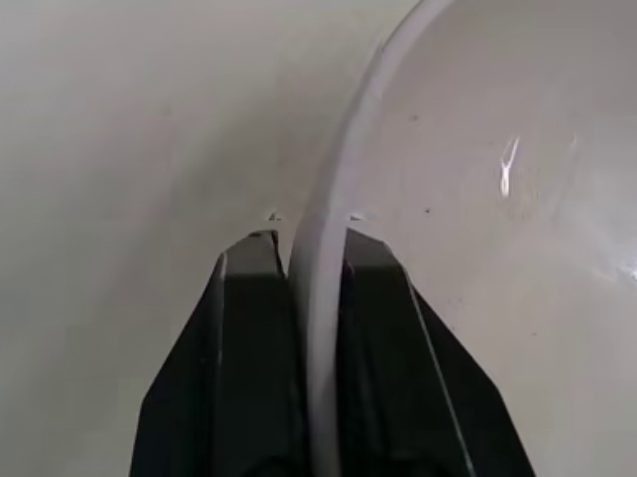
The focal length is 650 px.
Determine whether point (562, 308) is located at a distance greater than 20 centimetres from the camera. Answer in JSON.
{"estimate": false}
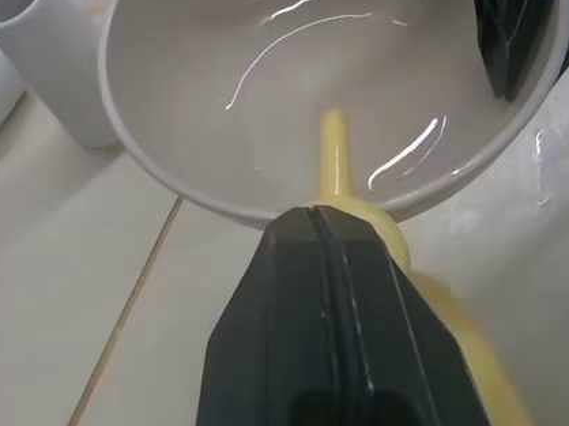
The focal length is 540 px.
Determine whether point (294, 323) is located at a distance greater than 9.5 centimetres from the camera. Answer in JSON.
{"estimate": false}
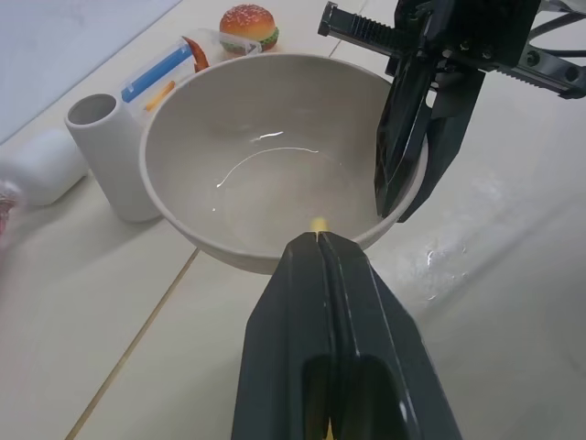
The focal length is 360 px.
Determine whether point (517, 238) is located at a distance greater than 17 centimetres from the camera. Answer in JSON.
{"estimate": true}
